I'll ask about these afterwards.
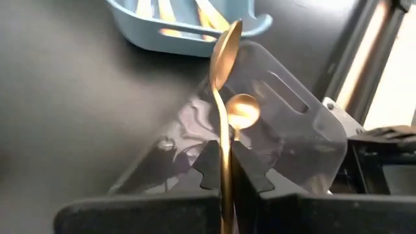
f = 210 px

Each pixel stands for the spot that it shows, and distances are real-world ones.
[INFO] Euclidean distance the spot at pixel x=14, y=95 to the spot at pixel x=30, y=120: 2.7 cm.
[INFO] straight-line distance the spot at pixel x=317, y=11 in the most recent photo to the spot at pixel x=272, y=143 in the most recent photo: 21.7 cm.
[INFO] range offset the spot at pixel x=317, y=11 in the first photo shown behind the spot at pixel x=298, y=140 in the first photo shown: 5.8 cm.
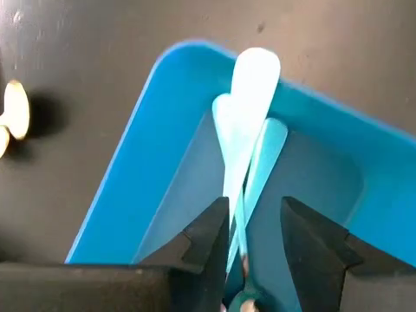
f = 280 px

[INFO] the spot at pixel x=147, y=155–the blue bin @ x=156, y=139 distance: 1.0 cm.
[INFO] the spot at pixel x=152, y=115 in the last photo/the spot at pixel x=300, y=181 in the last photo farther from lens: The spot at pixel x=300, y=181 in the last photo.
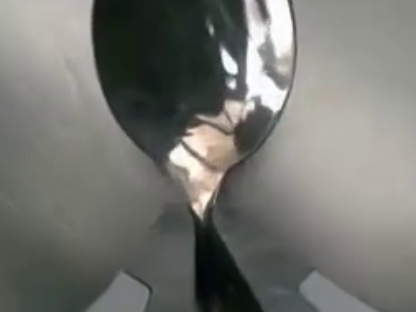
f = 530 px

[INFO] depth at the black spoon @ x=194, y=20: 11.6 cm.
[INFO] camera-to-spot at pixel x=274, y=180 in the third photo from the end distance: 6.6 cm.
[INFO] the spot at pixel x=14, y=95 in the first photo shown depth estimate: 19.0 cm.
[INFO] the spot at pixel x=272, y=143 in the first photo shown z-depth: 26.1 cm.
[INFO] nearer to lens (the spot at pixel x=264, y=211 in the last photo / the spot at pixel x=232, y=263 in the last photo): The spot at pixel x=232, y=263 in the last photo.
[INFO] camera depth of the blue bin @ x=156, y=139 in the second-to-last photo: 14.5 cm.
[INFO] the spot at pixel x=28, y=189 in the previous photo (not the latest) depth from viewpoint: 22.3 cm.
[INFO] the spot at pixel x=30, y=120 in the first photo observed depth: 19.1 cm.
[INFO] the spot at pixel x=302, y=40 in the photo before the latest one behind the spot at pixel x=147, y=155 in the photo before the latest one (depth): 2.9 cm.
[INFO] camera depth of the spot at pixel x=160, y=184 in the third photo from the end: 21.7 cm.
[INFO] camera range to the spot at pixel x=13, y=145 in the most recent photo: 12.4 cm.
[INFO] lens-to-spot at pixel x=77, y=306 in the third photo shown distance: 12.0 cm.
